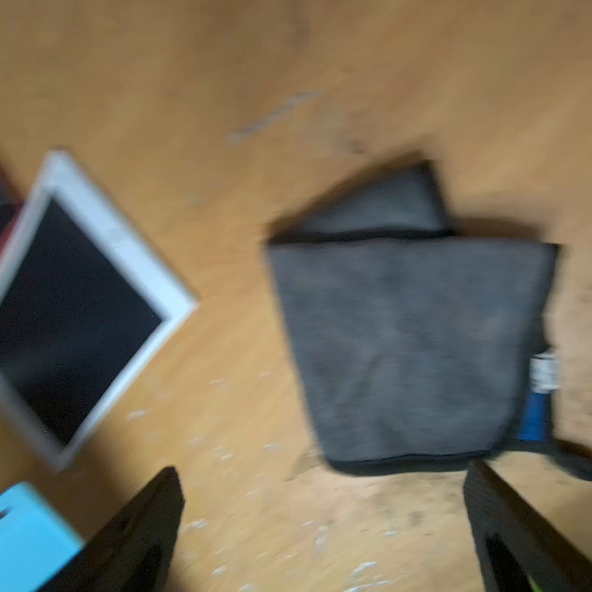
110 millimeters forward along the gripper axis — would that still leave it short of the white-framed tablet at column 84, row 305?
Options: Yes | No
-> Yes
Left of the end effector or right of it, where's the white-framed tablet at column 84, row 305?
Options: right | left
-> left
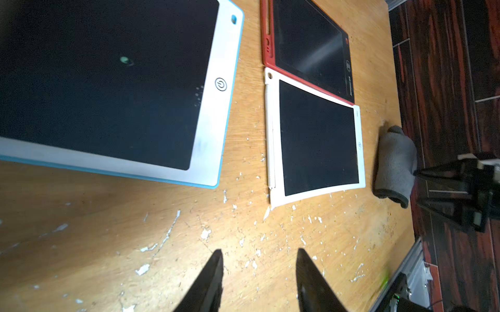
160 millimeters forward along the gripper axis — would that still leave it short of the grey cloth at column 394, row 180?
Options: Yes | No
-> Yes
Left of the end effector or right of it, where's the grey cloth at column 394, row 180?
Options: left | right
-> right
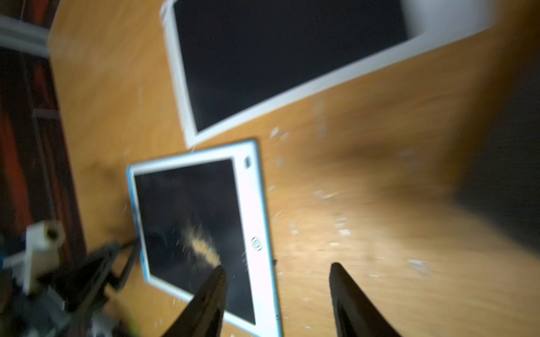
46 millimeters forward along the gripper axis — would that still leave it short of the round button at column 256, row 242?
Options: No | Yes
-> Yes
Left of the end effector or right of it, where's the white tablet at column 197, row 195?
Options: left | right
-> left
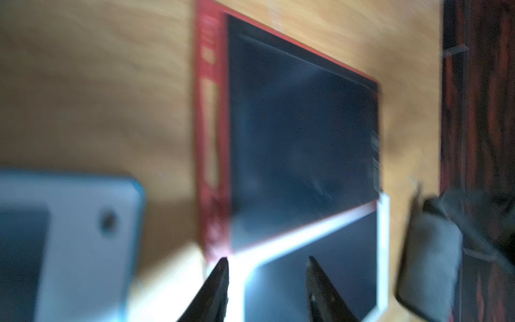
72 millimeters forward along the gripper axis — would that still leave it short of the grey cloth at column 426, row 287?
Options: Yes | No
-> Yes
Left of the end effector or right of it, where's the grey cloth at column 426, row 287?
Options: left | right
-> right
